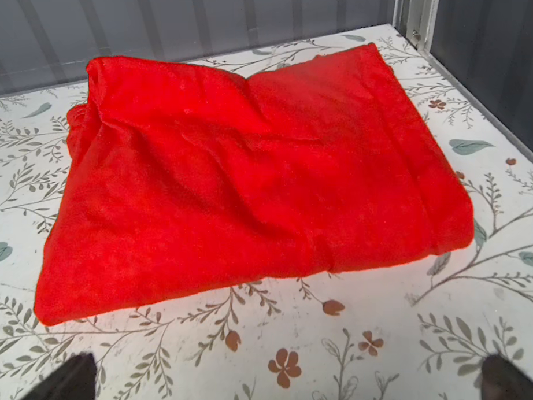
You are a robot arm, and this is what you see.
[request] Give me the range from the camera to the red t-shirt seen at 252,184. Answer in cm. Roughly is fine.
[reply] Estimated at 24 centimeters.
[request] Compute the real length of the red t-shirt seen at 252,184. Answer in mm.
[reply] Approximately 238 millimeters.
